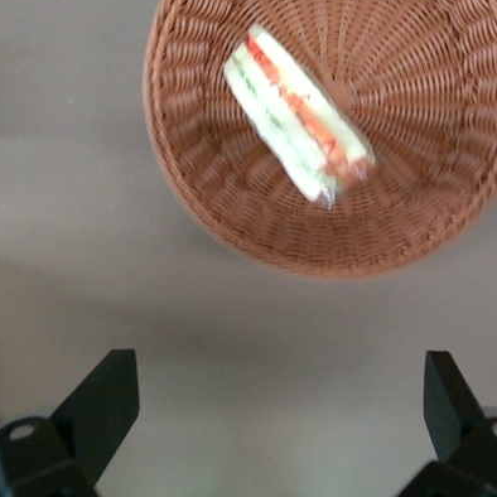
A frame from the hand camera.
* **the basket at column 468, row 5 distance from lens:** 14 in
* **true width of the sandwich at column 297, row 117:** 2 in
